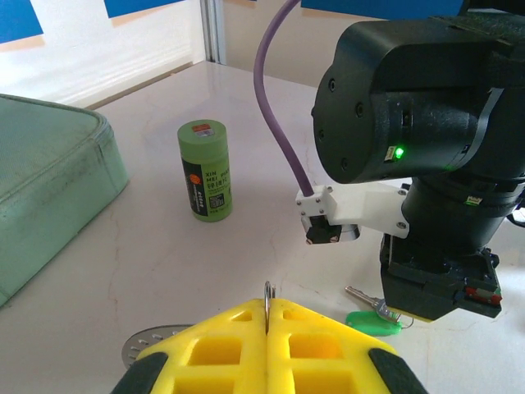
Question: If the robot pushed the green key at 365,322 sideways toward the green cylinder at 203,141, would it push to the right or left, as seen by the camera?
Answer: Left

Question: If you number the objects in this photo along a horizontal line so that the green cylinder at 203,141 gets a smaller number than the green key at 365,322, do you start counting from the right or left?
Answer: Left

